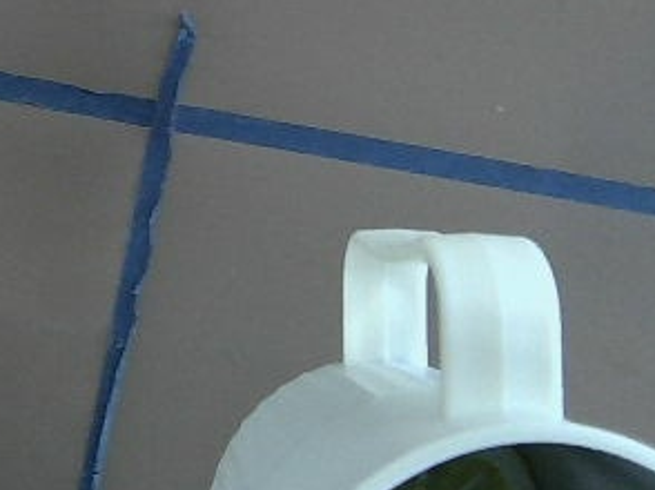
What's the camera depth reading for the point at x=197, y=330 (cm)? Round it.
38
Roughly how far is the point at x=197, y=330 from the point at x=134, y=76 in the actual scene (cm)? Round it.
9
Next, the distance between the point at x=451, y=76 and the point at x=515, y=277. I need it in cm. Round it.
21
